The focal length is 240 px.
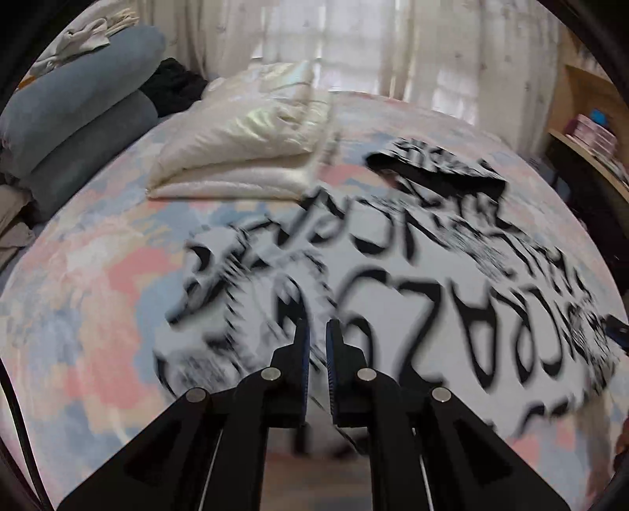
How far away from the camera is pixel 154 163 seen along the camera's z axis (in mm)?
278

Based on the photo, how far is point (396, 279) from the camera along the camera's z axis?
219 mm

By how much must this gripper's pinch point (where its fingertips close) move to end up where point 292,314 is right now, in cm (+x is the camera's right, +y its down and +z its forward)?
(-1.7, 0.4, 6.3)

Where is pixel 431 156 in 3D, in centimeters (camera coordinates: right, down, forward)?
(23.9, -22.6, 41.3)

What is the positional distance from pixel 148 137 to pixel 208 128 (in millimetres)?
484

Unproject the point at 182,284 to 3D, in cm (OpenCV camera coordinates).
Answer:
(-13.0, 1.7, 21.5)

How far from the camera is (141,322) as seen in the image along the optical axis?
184mm

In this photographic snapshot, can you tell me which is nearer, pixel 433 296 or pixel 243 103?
pixel 433 296

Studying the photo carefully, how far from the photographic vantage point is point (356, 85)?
942 mm

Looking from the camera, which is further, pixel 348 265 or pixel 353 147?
pixel 353 147

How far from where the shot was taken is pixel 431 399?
6.4 cm

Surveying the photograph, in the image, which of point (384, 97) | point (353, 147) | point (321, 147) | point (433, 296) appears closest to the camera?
point (433, 296)

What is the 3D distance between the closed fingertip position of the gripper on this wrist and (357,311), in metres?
0.078

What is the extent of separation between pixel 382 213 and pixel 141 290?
289 millimetres

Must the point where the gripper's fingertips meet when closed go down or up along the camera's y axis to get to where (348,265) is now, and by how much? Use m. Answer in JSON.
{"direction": "up", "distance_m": 0.036}

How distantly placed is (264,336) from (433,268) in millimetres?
179

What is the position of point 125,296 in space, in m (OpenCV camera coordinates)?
(-0.200, 0.031, 0.200)

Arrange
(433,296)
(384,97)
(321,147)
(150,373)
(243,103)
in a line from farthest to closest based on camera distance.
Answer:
(384,97), (321,147), (243,103), (433,296), (150,373)

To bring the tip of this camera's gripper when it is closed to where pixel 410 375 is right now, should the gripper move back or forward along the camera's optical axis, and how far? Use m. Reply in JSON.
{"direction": "forward", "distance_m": 0.027}

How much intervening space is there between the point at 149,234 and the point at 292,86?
0.287 meters

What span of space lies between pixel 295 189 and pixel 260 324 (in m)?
0.189

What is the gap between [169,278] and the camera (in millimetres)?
220

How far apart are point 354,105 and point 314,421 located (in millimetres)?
940

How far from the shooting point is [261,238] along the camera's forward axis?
244 mm

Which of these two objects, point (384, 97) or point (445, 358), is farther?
point (384, 97)

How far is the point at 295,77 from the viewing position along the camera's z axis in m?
0.284

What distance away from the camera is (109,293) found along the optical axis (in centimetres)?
19.9
